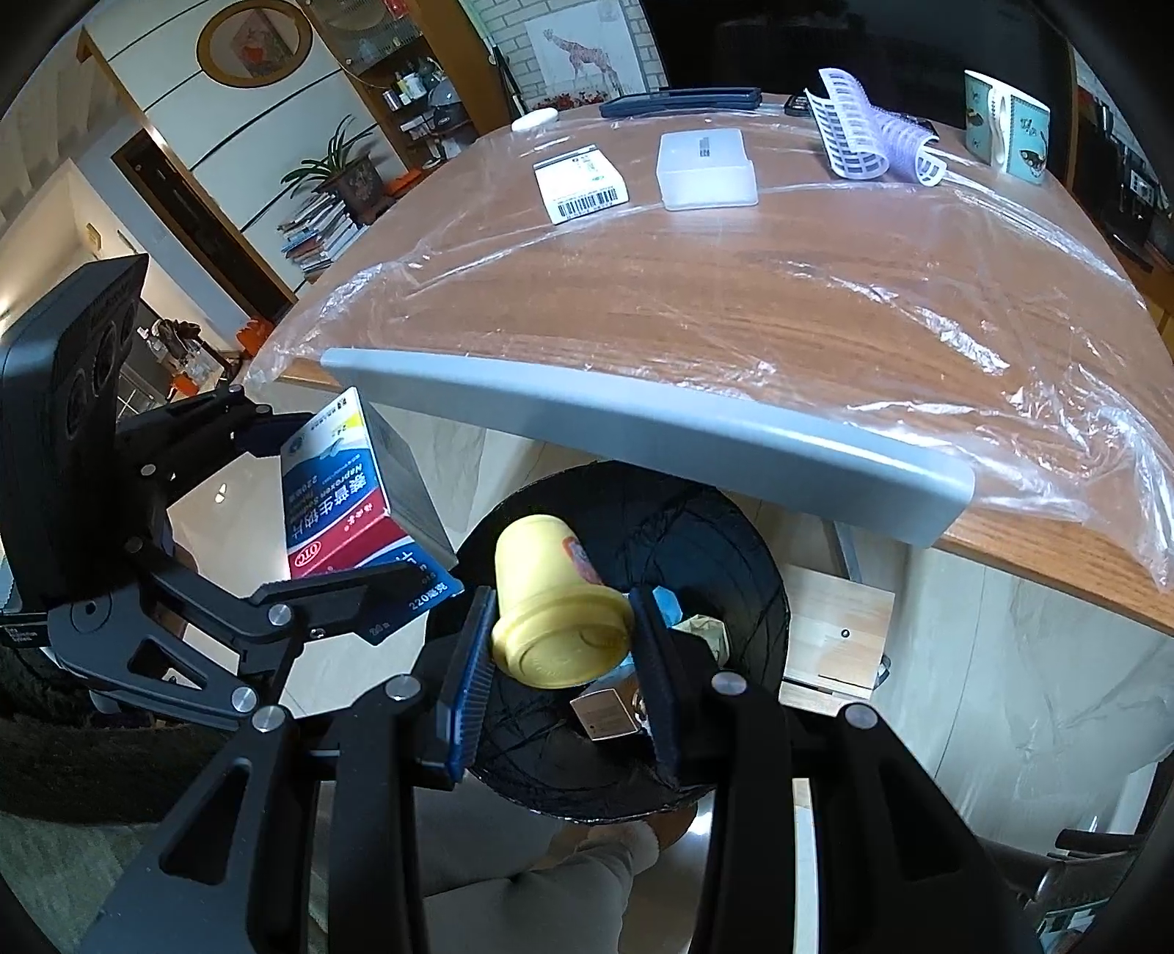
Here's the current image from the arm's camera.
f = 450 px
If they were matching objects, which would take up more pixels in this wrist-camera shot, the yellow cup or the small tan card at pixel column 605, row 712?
The yellow cup
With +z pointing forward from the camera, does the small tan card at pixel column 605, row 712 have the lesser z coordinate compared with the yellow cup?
No
